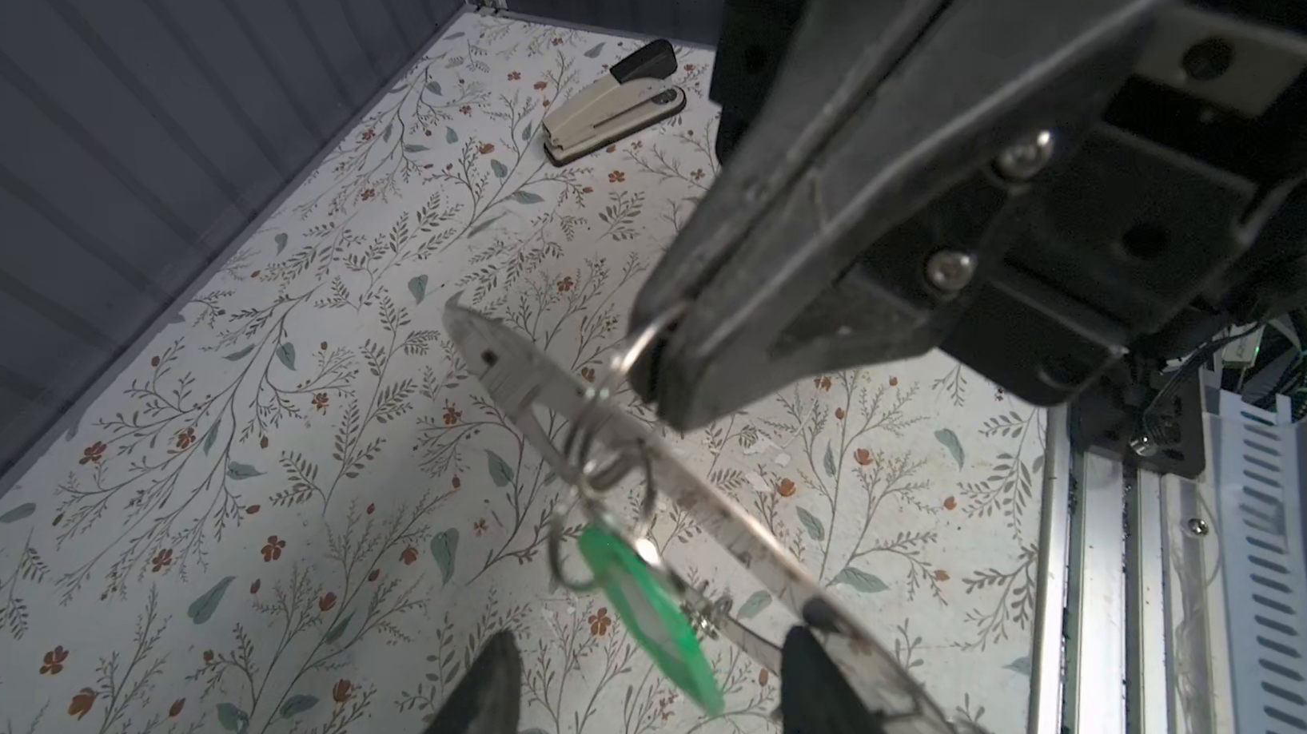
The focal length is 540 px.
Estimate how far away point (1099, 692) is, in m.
0.290
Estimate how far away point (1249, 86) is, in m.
0.080
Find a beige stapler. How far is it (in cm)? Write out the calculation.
Position in the image: (632, 96)
Opposite edges: (544, 132), (674, 72)
Span in pixels = √((674 − 544)² + (132 − 72)²) = 143 px
Actual span ≈ 14.2 cm
Depth = focal length × actual span ÷ span in pixels = 540 × 14.2 ÷ 143 = 53.6 cm
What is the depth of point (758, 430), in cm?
38.2
